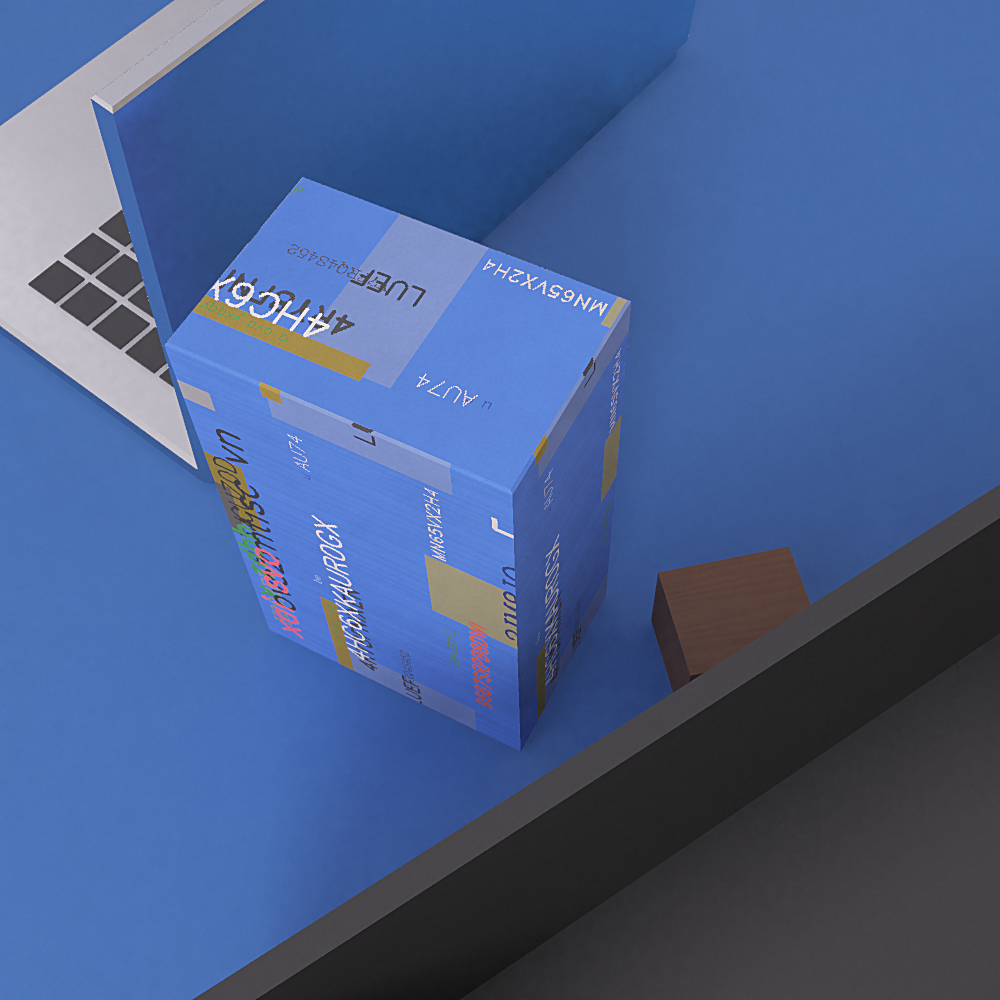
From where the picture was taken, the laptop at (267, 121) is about 39 cm away.
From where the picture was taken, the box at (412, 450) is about 32 cm away.
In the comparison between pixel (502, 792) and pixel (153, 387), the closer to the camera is pixel (502, 792).
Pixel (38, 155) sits 59 cm from the camera.
